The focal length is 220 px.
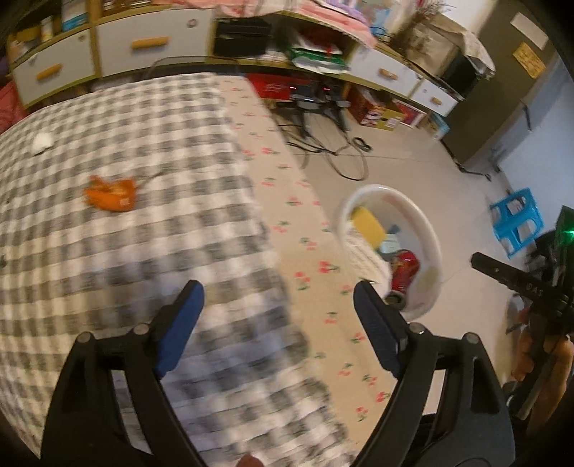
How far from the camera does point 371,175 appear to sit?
782 mm

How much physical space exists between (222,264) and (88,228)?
0.456ft

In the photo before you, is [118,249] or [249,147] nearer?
[118,249]

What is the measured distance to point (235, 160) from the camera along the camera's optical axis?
0.750 ft

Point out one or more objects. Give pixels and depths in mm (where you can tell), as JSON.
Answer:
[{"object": "red can", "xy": [404, 271], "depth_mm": 263}, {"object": "small white crumpled scrap", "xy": [42, 141]}, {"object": "grey-and-white checked cloth", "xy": [118, 223], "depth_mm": 163}]

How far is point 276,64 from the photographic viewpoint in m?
0.640

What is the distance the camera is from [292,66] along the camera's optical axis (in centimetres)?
66.1

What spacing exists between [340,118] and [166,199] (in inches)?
33.88

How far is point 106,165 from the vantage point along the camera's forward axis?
183mm

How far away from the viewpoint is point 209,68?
603mm

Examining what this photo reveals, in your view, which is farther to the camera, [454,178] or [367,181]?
[454,178]

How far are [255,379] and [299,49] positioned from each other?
0.934m

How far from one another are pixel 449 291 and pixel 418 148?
0.846m

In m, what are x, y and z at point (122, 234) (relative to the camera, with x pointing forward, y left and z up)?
(0.160, 0.138, -0.008)

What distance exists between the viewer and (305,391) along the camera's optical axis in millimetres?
141

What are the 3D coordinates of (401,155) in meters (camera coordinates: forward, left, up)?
(0.938, -0.619, 0.351)

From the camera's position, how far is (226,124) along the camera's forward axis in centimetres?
25.2

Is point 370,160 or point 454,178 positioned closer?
point 370,160
